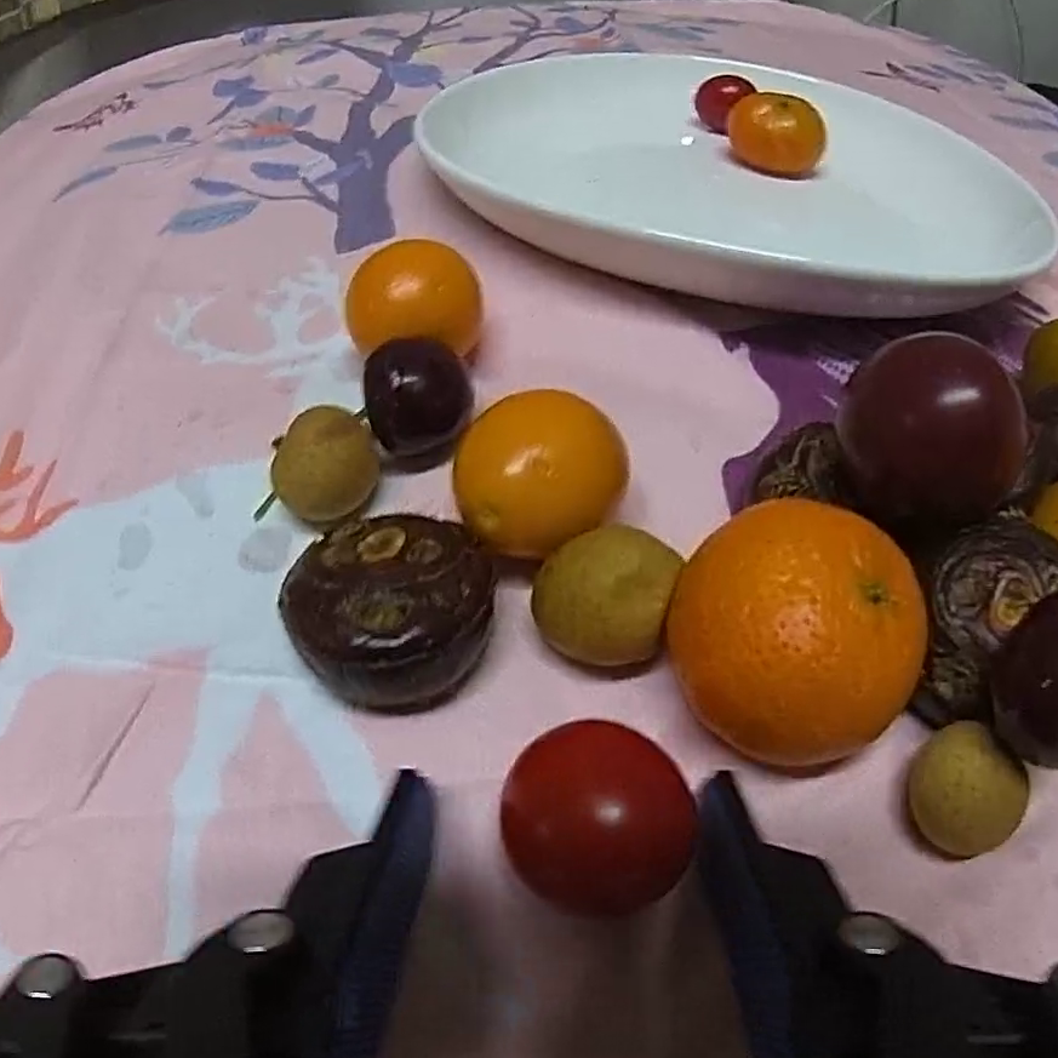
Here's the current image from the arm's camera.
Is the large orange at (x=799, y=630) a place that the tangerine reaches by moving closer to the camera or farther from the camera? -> Closer
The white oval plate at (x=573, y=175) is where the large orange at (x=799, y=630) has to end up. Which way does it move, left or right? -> Left
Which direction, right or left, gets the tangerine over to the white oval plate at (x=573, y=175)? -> Left
